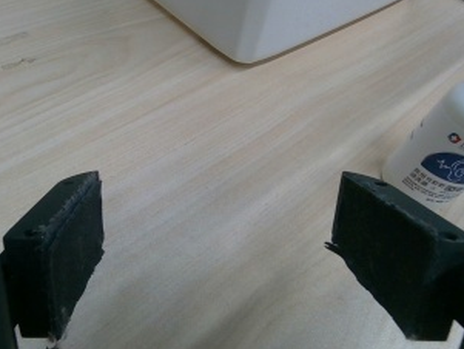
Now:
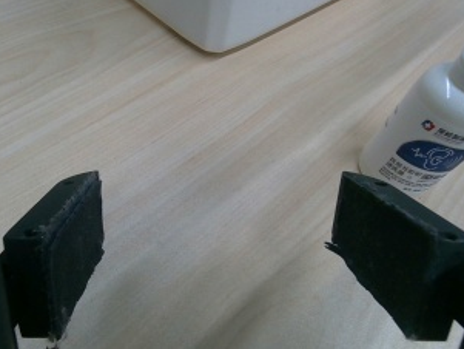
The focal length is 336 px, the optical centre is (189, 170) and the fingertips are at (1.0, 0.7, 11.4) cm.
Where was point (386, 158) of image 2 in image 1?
[410, 169]
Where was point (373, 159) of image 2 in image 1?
[397, 170]
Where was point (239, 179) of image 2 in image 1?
[268, 183]
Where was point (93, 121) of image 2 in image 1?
[128, 121]
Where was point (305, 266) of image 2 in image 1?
[316, 273]
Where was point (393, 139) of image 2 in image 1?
[418, 151]
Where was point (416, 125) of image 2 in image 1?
[442, 137]
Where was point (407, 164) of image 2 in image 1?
[431, 175]
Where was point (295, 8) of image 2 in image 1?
[322, 25]
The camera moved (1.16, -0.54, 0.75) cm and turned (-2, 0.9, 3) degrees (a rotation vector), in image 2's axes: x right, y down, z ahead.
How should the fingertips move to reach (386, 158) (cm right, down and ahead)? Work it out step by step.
Match in image 1: (410, 169)
Lens distortion: small
Without the rotation = (410, 169) rotated by (2, -0.9, -3) degrees = (402, 146)
Parallax in x = 402 - 386 = 16 px
Pixels from centre = 402 - 189 = 213 px
Depth = (focal length * move right - pixels from centre * move ahead) / parallax = (336 * 1.16 - 213 * 0.75) / 16 = (389.76 - 159.75) / 16 = 230.01 / 16 = 14.4 cm
Right of the camera = (x - centre x) * depth / focal length = (386 - 189) * 14.4 / 336 = 8.4 cm
Down from the camera = (y - centre y) * depth / focal length = (158 - 170) * 14.4 / 336 = -0.5 cm
Offset = (right, down, depth) - fingertips = (8.4, -0.5, 14.4) - (1.0, 0.7, 11.4) = (7.4, -1.2, 3.0) cm
Would the fingertips close on that exact spot? no
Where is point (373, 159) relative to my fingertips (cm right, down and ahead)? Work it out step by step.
Match in image 1: (397, 170)
Lens distortion: small
Without the rotation = (397, 170) rotated by (2, -0.9, -3) degrees = (389, 148)
Parallax in x = 389 - 373 = 16 px
Pixels from centre = 389 - 189 = 200 px
Depth = (focal length * move right - pixels from centre * move ahead) / parallax = (336 * 1.16 - 200 * 0.75) / 16 = (389.76 - 150) / 16 = 239.76 / 16 = 15.0 cm
Right of the camera = (x - centre x) * depth / focal length = (373 - 189) * 15.0 / 336 = 8.2 cm
Down from the camera = (y - centre y) * depth / focal length = (159 - 170) * 15.0 / 336 = -0.5 cm
Offset = (right, down, depth) - fingertips = (8.2, -0.5, 15.0) - (1.0, 0.7, 11.4) = (7.2, -1.2, 3.6) cm
Would the fingertips close on that exact spot? no
